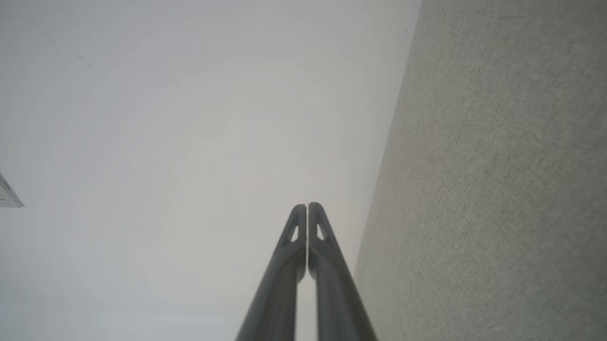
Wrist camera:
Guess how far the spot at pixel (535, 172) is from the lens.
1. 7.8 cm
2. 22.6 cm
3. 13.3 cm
3.
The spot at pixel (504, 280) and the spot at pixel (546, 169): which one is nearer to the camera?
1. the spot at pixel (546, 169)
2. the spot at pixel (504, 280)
1.
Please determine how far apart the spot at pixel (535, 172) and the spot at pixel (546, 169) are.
0.7 cm
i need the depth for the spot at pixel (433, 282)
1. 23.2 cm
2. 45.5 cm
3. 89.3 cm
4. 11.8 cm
1.
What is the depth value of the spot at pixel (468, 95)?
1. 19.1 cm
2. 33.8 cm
1.
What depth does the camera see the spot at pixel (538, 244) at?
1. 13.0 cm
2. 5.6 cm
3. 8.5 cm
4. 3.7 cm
1.
